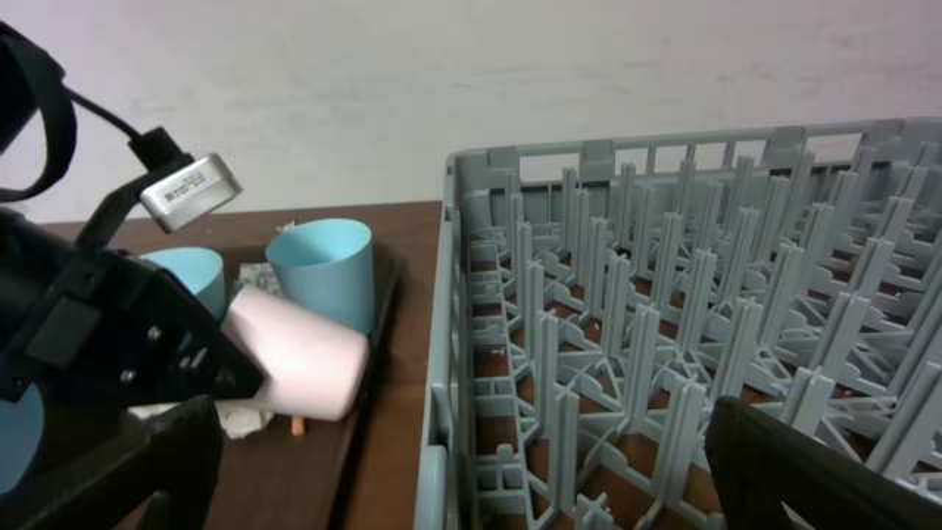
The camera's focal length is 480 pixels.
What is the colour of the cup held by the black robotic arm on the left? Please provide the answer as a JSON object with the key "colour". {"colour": "pink"}
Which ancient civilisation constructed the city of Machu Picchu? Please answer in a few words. The Inca civilisation.
the item at pixel 211,167 broader than 4 cm
Return a boolean. False
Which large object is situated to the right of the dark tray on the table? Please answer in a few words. A grey plastic rack.
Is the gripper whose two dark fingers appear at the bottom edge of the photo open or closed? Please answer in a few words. It is open.
Find the distance between the white printed label at pixel 187,186 and the camera. Give it in cm. Leave out the unit. 23.2
What is the true length of the item at pixel 211,167, not its size in pixels in cm? Leave out the unit. 4.2
